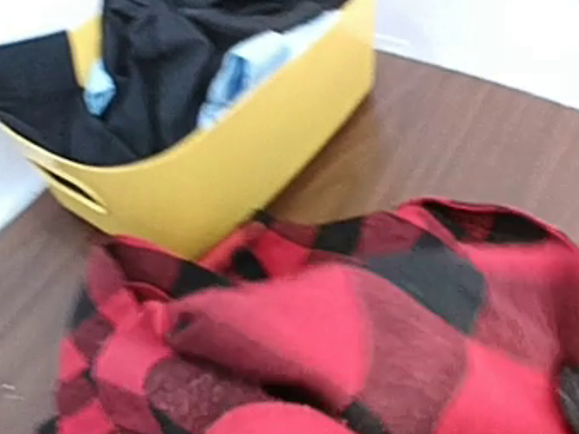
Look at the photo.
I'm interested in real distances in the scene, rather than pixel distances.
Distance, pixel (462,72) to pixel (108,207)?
35.8 cm
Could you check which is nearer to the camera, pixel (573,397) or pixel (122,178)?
Pixel (573,397)
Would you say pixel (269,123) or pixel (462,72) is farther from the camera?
Pixel (462,72)
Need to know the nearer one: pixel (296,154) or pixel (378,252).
Pixel (378,252)
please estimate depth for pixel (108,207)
36.1 cm
